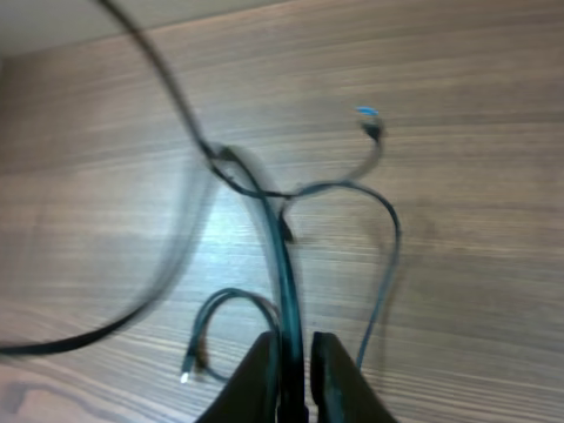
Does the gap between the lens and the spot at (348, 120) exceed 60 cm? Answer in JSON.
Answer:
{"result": false}
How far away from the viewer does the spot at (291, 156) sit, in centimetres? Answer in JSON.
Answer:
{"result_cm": 51.0}
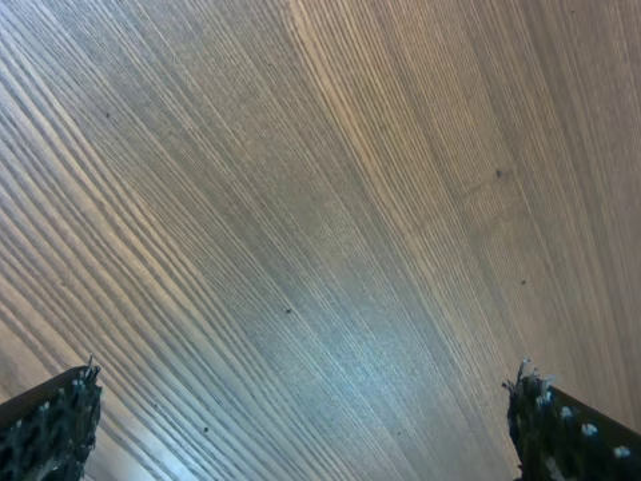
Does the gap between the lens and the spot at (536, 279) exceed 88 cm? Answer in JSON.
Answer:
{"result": false}
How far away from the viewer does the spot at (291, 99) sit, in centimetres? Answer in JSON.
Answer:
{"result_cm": 25.1}
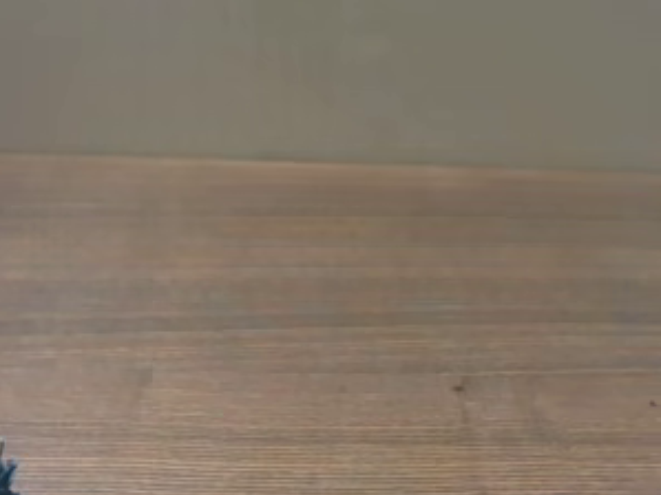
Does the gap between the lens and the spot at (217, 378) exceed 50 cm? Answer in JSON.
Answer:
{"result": false}
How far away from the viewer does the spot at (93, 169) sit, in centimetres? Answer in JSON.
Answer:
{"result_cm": 60.3}
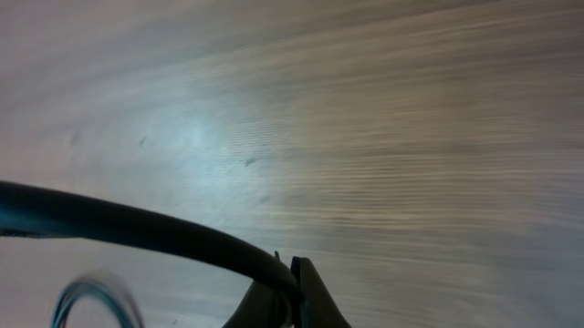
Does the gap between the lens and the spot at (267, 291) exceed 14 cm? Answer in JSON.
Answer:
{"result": false}
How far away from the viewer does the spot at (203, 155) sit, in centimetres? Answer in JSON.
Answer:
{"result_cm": 26.3}
